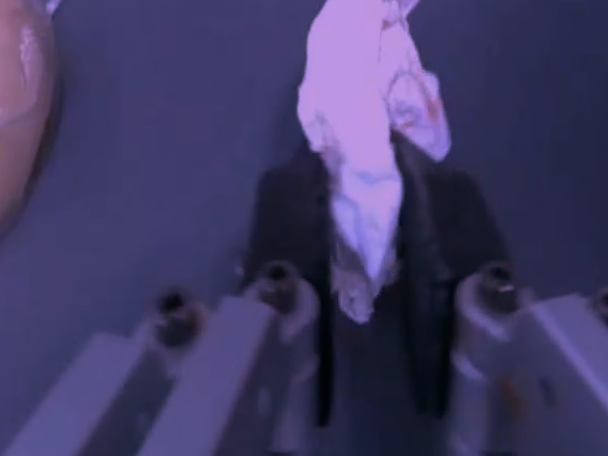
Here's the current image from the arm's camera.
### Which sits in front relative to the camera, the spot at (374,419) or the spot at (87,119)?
the spot at (374,419)

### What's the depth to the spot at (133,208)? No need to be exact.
140 mm

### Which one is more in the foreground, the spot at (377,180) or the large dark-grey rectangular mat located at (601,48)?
the spot at (377,180)

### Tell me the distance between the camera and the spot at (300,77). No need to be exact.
148 mm

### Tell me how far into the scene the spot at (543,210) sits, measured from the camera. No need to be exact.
126 mm

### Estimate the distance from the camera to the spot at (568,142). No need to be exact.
132 mm

